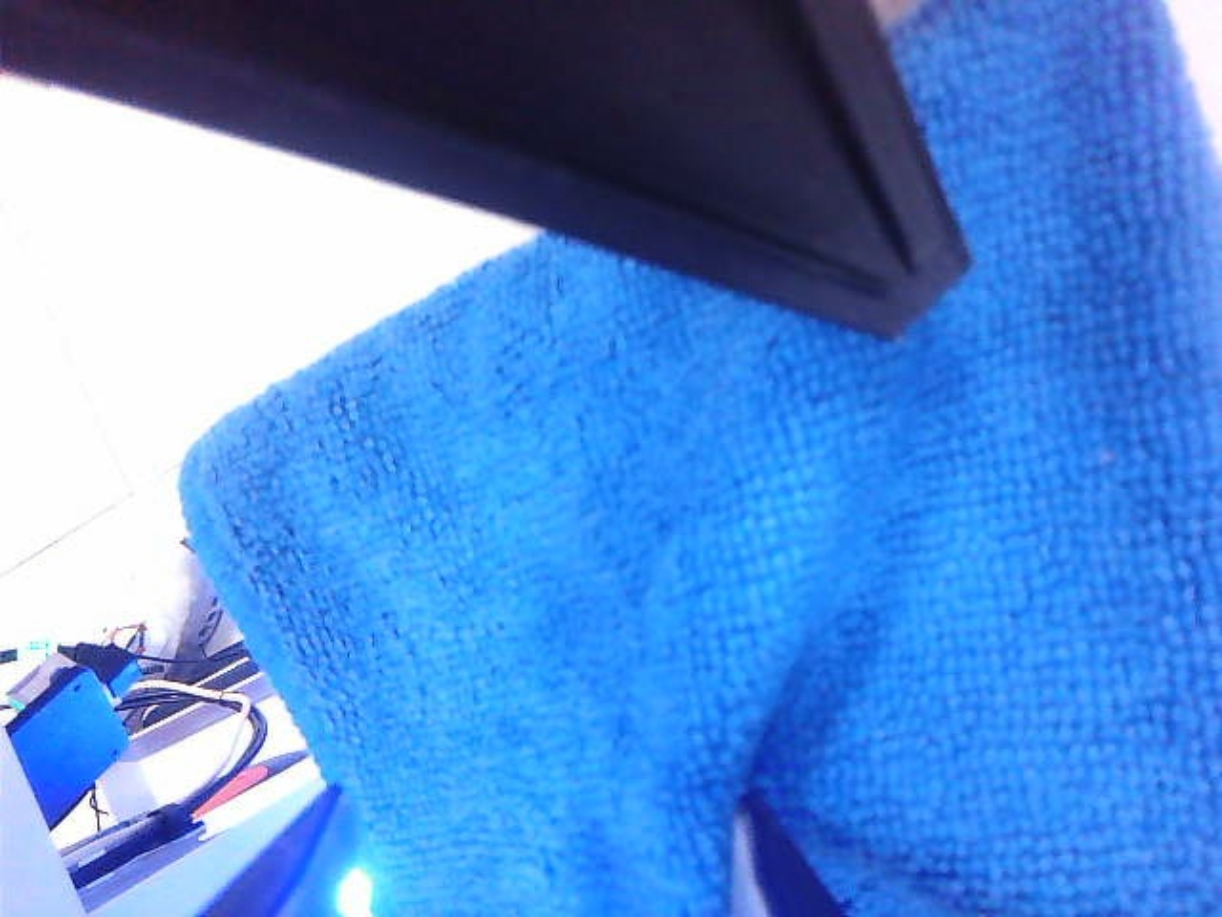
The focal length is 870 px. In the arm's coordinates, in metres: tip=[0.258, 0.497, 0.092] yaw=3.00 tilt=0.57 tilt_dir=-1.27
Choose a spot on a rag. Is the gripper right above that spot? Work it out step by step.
Rag: at (762, 575)
Where the gripper would land: (574, 756)
Offset right in the image ≈ 0.023 m
Offset up in the image ≈ 0.024 m
Image right, in the arm's axes = (cos(yaw), sin(yaw)) = (cos(3.00), sin(3.00)) = (-0.990, 0.141)
Image up, in the arm's axes = (-sin(yaw), cos(yaw)) = (-0.141, -0.990)
Move = offset right · image right + offset up · image up = 0.023 · (-0.990, 0.141) + 0.024 · (-0.141, -0.990) = (-0.026, -0.021) m
New position = tip + move = (0.258, 0.497) + (-0.026, -0.021) = (0.232, 0.476) m
Length of the move = √((-0.026)² + (-0.021)²) = 0.033 m
Lined up (within 0.02 m)? 0.033 ≥ 0.02, so no
